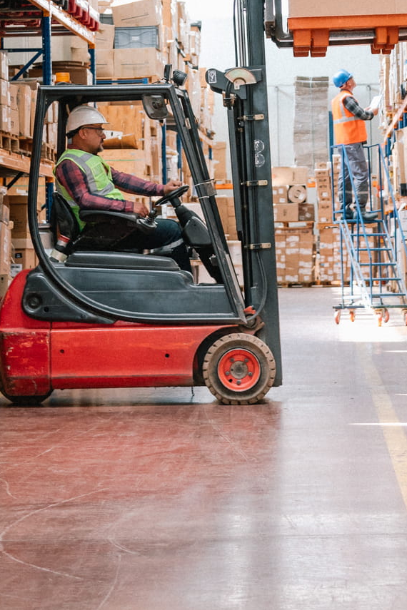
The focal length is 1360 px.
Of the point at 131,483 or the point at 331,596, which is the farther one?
the point at 131,483

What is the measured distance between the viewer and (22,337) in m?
8.84

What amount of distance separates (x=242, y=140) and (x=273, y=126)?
2533 cm

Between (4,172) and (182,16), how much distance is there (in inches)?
369

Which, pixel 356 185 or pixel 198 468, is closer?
pixel 198 468

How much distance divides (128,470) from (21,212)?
6.96m

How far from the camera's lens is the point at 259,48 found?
346 inches

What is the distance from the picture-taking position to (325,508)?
5.41 metres

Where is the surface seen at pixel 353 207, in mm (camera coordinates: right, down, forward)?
(2031, -1327, 18462)

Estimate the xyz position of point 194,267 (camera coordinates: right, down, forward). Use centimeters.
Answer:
(-6, -27, 960)

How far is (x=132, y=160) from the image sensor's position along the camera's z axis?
52.7ft

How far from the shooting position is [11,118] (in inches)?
462

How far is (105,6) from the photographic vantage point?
1722 cm

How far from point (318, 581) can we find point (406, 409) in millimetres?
4262

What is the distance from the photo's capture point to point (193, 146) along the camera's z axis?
333 inches

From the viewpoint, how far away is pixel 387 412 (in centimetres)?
828

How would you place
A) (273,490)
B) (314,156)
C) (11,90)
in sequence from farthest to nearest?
(314,156) → (11,90) → (273,490)

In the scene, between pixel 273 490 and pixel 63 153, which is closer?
pixel 273 490

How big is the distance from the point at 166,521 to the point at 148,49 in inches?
464

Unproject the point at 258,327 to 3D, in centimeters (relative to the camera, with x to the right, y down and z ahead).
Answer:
(35, 14, 883)

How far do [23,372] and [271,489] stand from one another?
11.1 feet

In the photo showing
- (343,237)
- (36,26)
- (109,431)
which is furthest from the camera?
(343,237)

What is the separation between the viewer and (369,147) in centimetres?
1924
